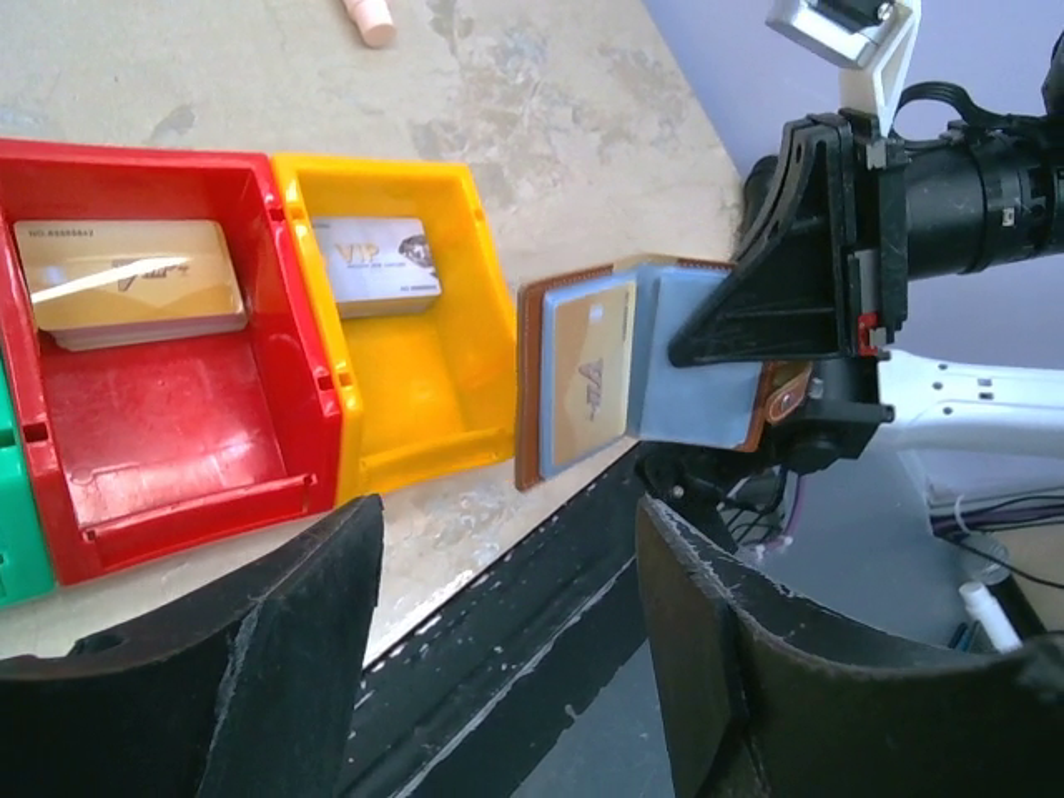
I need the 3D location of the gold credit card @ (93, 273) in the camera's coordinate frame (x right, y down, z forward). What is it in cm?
[-21.4, -6.2, 30.5]
